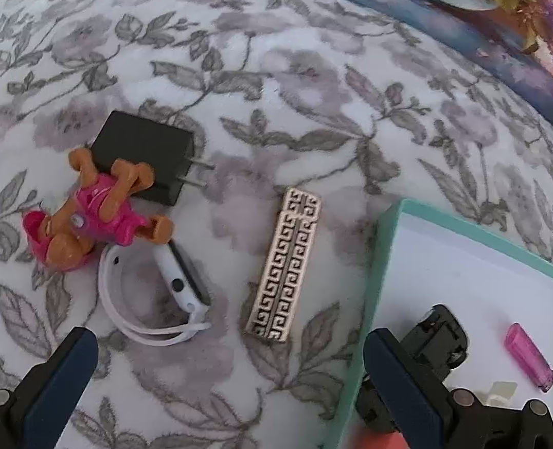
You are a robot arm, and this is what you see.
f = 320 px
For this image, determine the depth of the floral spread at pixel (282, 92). 0.210 metres
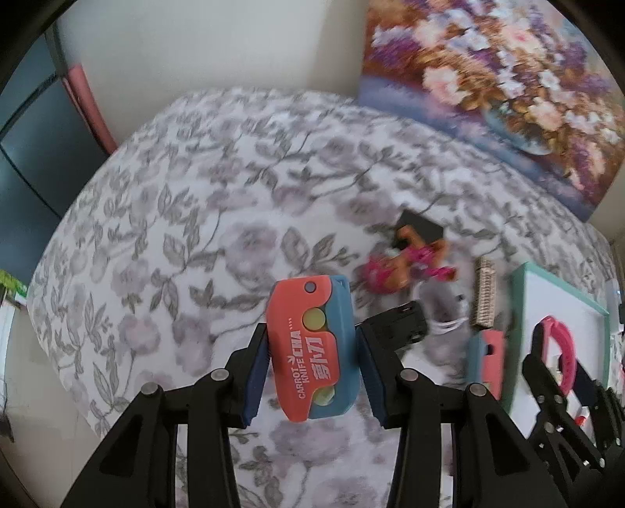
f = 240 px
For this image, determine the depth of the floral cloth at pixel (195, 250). 0.250 metres
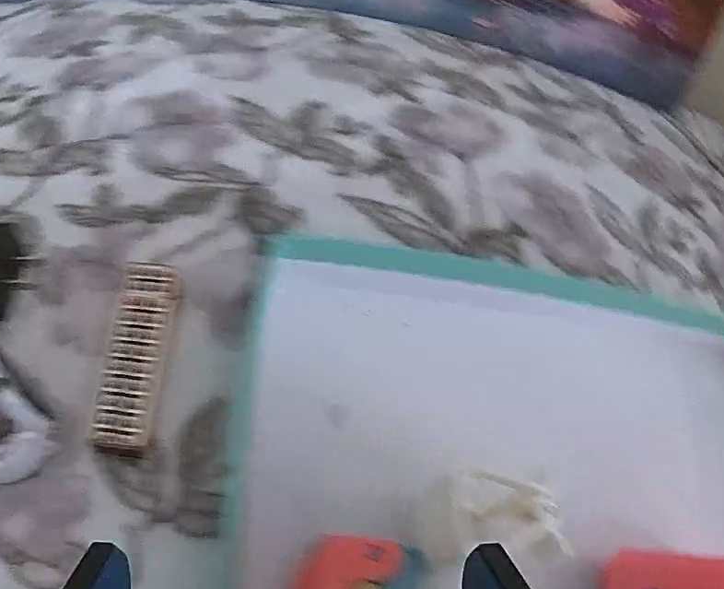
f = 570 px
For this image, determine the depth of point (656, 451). 0.239 metres
